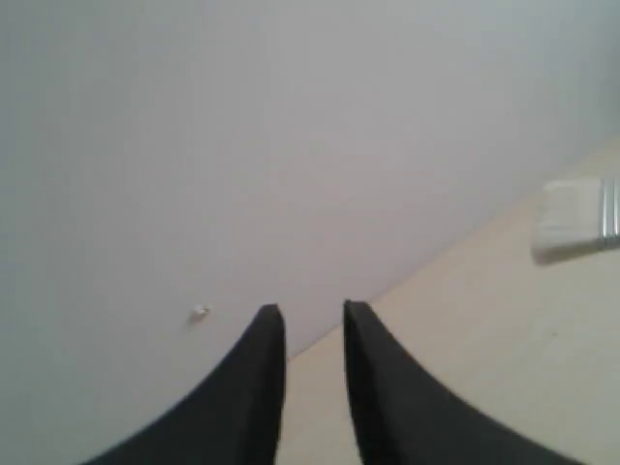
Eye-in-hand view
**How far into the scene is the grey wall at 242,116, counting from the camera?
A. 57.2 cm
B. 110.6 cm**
A

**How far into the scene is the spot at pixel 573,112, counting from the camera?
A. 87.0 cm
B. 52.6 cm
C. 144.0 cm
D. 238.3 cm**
A

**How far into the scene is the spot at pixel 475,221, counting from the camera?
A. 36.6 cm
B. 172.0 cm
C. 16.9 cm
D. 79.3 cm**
D

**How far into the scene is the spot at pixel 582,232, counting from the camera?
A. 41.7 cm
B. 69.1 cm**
B

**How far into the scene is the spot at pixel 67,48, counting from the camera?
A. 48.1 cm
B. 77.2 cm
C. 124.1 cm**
A

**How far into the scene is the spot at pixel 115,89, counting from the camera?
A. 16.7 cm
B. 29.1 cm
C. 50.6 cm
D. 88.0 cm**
C

